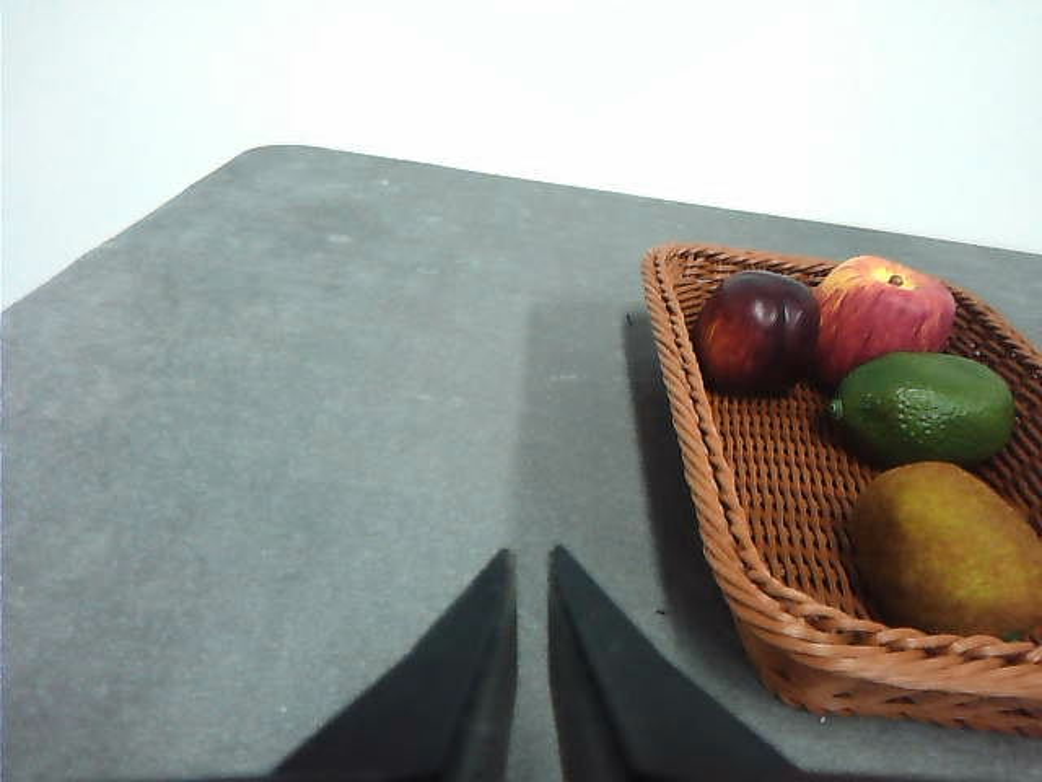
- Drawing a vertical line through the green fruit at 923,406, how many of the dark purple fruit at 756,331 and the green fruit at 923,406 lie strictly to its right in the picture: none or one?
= none
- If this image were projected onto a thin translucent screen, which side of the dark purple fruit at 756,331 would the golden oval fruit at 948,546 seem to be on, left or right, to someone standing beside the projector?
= right
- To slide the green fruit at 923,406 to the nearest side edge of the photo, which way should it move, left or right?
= right
